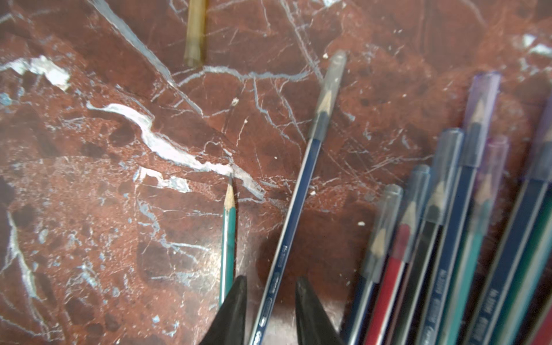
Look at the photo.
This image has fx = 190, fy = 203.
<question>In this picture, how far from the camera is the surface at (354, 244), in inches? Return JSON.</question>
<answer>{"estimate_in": 4.2}</answer>
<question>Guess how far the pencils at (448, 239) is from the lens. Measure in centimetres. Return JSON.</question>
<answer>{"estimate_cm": 9.7}</answer>
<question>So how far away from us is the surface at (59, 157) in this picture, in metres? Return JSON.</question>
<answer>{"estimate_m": 0.125}</answer>
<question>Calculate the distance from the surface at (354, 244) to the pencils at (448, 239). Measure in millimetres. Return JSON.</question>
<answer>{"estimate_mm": 44}</answer>
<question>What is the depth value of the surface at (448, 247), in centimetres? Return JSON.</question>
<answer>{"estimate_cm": 9.7}</answer>
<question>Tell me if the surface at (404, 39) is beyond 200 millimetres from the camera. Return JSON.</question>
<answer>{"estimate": false}</answer>
